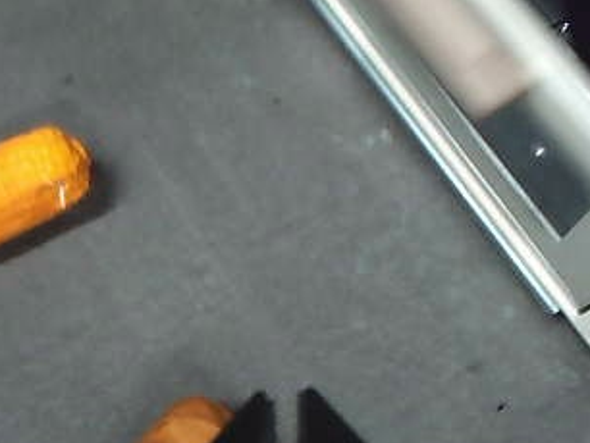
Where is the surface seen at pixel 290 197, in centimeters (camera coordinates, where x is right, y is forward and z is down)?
(-0.3, 49.4, -1.4)

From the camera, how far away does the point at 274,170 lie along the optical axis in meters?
0.50

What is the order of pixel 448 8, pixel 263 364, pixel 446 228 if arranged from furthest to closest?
pixel 446 228
pixel 263 364
pixel 448 8

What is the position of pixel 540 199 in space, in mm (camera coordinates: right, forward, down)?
(125, 445, -11)

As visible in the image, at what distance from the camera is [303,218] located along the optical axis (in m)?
0.49

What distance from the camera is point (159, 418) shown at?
1.405 feet

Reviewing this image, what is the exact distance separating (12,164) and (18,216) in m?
0.03

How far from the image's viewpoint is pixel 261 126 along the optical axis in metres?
0.51

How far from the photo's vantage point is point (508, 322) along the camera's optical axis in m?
0.49

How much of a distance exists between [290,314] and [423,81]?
0.491 feet

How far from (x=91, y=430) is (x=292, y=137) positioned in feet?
0.66

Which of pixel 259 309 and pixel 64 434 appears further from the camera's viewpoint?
pixel 259 309

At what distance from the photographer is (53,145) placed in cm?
43.2

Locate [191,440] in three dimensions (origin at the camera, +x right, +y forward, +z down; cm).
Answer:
(-4.5, 37.9, 9.5)

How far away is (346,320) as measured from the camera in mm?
470

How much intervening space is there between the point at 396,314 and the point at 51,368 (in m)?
0.18

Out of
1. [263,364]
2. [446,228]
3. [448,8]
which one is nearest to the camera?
[448,8]

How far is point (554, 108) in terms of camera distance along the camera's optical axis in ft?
1.33

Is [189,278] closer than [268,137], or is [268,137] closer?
[189,278]

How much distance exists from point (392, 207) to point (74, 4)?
225 millimetres

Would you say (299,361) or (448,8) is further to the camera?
(299,361)

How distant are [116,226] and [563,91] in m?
0.24

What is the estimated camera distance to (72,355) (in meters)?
0.43
